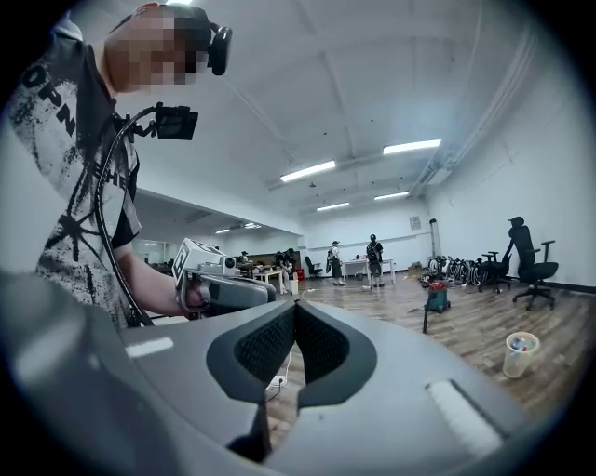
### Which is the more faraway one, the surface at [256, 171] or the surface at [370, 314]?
the surface at [256, 171]

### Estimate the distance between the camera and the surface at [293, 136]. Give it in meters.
approximately 2.58 m

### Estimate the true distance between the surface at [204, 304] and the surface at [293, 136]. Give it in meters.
approximately 3.22 m

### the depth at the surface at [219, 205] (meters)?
approximately 2.66 m

